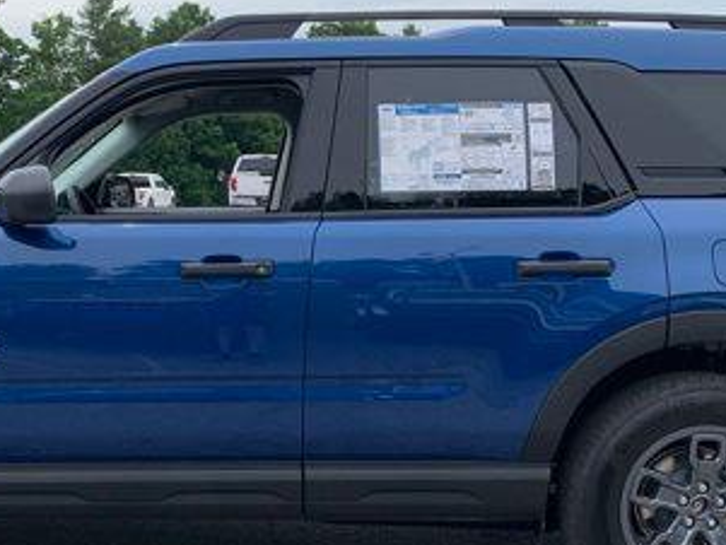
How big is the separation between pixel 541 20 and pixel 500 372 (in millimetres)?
1231

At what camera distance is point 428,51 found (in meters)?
4.07

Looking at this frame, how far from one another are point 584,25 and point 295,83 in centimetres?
100

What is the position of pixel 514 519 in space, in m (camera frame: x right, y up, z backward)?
(0.49, -0.80, -4.02)

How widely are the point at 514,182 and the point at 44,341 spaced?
1565 mm

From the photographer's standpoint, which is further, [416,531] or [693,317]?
[416,531]

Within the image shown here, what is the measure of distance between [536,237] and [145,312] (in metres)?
1.23

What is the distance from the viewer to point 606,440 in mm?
3947

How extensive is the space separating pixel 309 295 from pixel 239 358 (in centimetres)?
29

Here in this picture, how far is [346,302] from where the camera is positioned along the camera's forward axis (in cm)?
383

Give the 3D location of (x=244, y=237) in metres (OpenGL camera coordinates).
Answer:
(-0.37, 0.11, -3.85)

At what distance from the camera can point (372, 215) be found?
12.9 ft

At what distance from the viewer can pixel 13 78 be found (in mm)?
64524

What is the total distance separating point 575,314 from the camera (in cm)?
391

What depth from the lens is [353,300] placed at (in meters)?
3.83

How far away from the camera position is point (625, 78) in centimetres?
412

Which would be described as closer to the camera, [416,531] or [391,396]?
[391,396]

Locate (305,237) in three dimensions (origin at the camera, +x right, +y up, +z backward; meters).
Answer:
(-0.18, 0.11, -3.87)

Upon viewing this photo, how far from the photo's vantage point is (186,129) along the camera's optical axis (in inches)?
174

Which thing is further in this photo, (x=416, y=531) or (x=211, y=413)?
(x=416, y=531)

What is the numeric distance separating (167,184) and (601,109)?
152 centimetres
